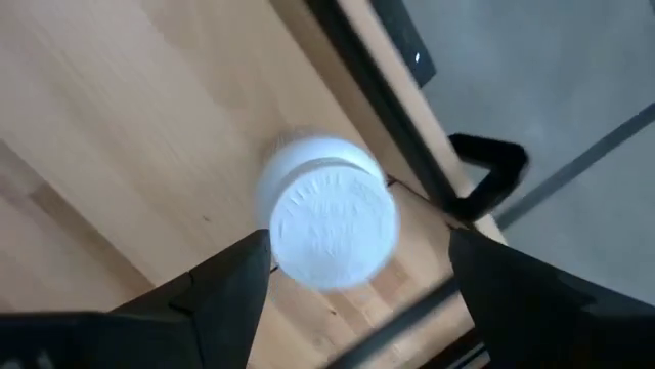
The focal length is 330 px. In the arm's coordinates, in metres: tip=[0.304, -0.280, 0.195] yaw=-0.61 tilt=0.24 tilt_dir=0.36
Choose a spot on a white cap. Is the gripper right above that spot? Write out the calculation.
White cap: pixel (328, 224)
Spot straight below the gripper: (352, 219)
Offset right in the image ≈ -0.010 m
Offset up in the image ≈ -0.003 m
Image right, in the arm's axes = (cos(yaw), sin(yaw)) = (cos(-0.61), sin(-0.61)) = (0.820, -0.573)
Image up, in the arm's axes = (-sin(yaw), cos(yaw)) = (0.573, 0.820)
Move = offset right × image right + offset up × image up = -0.010 × (0.820, -0.573) + (-0.003) × (0.573, 0.820) = (-0.010, 0.003) m
Target = tip + move = (0.304, -0.280) + (-0.010, 0.003) = (0.294, -0.277) m
Distance to move = √((-0.010)² + 0.003²) = 0.010 m
Lined up (within 0.02 m)? 0.010 < 0.02, so yes
